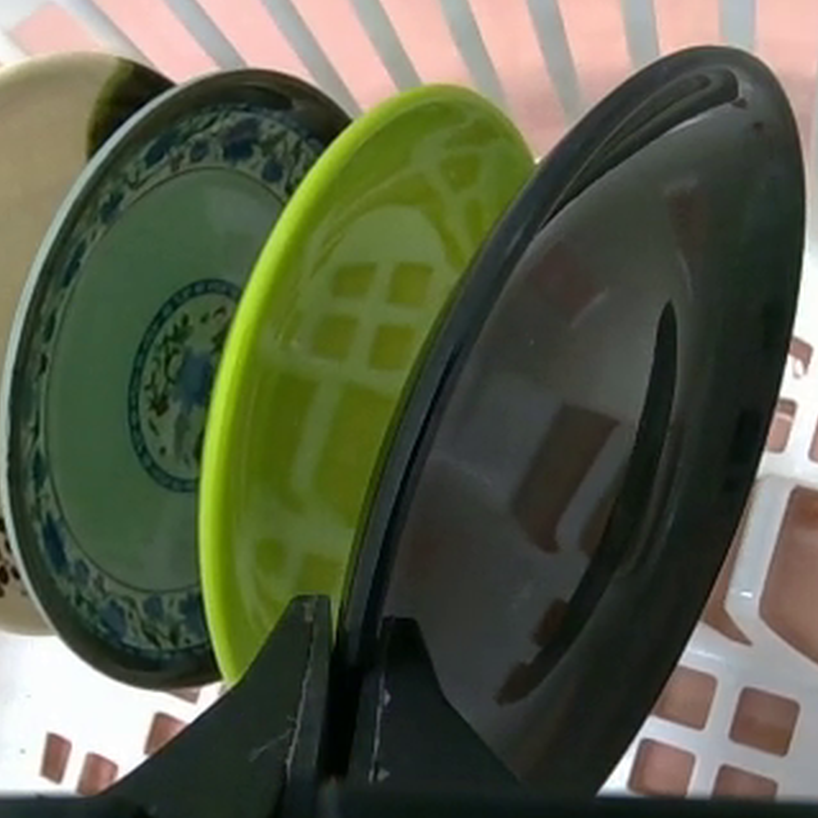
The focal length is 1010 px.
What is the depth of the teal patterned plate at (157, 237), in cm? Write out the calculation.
True span ~ 12.6 cm
Opposite edges: (79, 654), (216, 75)
Span in the image = sqrt((216 - 79)**2 + (654 - 75)**2) = 595 px
Distance from the camera = focal length * true span / span in the image = 1010 * 12.6 / 595 = 21.4 cm
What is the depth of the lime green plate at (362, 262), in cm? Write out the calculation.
True span ~ 11.8 cm
Opposite edges: (210, 625), (453, 88)
Span in the image = sqrt((453 - 210)**2 + (625 - 88)**2) = 589 px
Distance from the camera = focal length * true span / span in the image = 1010 * 11.8 / 589 = 20.2 cm
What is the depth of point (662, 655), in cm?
21.2
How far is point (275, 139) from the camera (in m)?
0.241
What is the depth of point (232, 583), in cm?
17.8
